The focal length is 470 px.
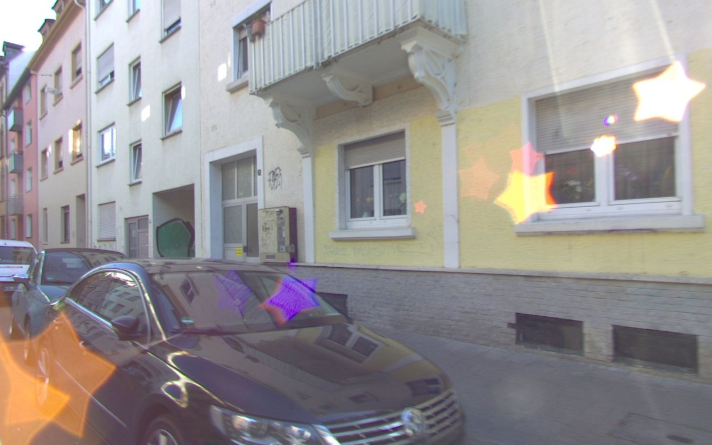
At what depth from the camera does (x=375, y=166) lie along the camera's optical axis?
7.70 m

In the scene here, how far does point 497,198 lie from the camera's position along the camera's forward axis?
5.92 metres

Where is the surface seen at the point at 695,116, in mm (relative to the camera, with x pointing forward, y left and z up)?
(4445, -3194, 973)

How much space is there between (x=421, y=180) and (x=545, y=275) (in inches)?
87.4

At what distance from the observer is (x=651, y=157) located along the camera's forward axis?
528cm

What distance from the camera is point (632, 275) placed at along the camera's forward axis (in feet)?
15.3

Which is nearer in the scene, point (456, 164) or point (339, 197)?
point (456, 164)

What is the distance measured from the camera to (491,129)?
598cm

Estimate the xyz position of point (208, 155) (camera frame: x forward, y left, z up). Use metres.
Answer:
(11.35, 3.56, 1.58)

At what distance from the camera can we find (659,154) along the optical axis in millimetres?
5247

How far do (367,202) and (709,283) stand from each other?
5.06m

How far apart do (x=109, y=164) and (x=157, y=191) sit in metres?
4.59

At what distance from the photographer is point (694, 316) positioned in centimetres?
427

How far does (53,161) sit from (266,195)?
19506 mm

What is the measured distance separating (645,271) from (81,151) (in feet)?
71.5

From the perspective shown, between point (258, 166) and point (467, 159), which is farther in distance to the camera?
point (258, 166)

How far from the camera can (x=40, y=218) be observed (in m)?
26.1

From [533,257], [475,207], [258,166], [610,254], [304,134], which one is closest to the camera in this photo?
[610,254]

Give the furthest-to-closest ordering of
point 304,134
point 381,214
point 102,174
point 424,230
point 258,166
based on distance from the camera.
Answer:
point 102,174
point 258,166
point 304,134
point 381,214
point 424,230

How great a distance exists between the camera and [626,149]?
17.8ft

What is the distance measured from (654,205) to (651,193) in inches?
5.3

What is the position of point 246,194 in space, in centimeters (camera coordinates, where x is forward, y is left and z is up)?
(1083, 254, 64)

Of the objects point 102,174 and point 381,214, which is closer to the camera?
point 381,214
